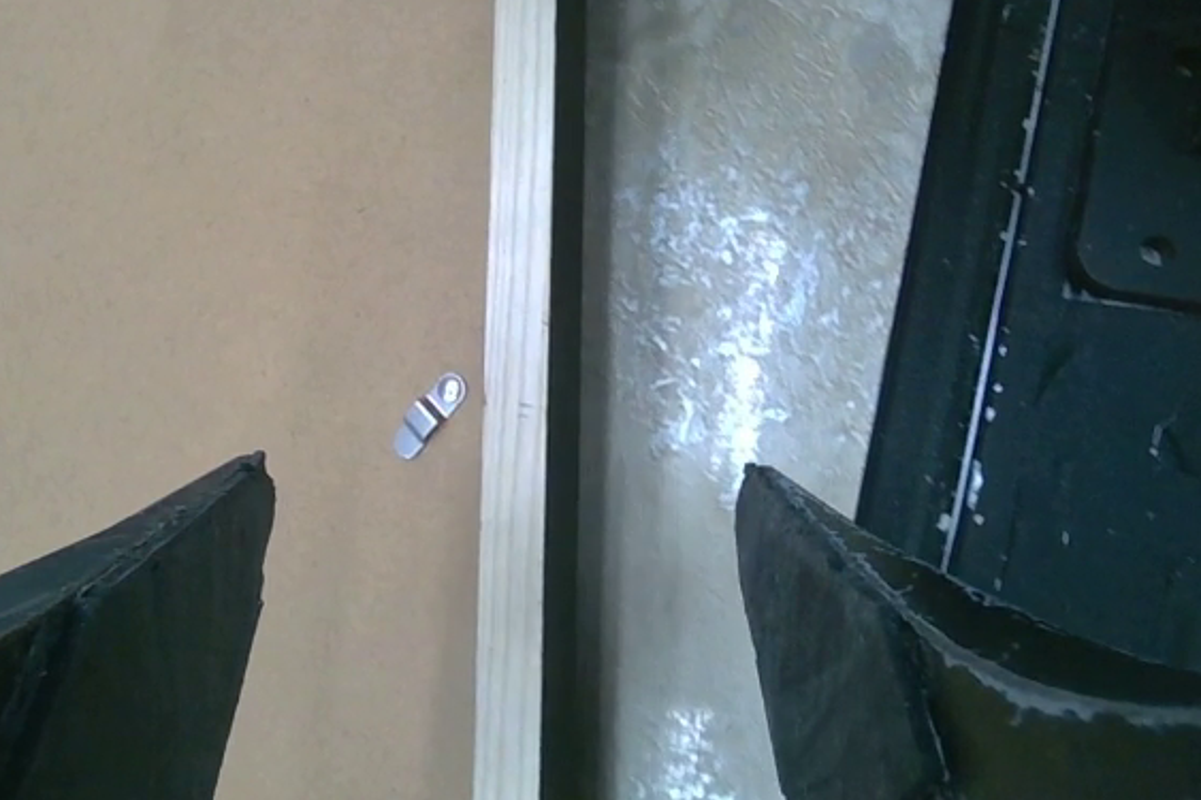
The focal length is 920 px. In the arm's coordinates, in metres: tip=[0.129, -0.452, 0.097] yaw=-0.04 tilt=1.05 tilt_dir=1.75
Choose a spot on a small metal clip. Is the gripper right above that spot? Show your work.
Small metal clip: at (423, 417)
Spot straight below the gripper: (630, 488)
Offset right in the picture ~ -0.051 m
Offset up in the picture ~ 0.017 m
Picture right, in the arm's axes = (cos(yaw), sin(yaw)) = (cos(-0.04), sin(-0.04)) = (0.999, -0.040)
Picture up, in the arm's axes = (-sin(yaw), cos(yaw)) = (0.040, 0.999)
Move = offset right * picture right + offset up * picture up = -0.051 * (0.999, -0.040) + 0.017 * (0.040, 0.999) = (-0.050, 0.019) m
New position = tip + move = (0.129, -0.452) + (-0.050, 0.019) = (0.079, -0.433) m
Length of the move = sqrt((-0.050)**2 + 0.019**2) = 0.053 m
Lined up (within 0.02 m)? 0.053 >= 0.02, so no
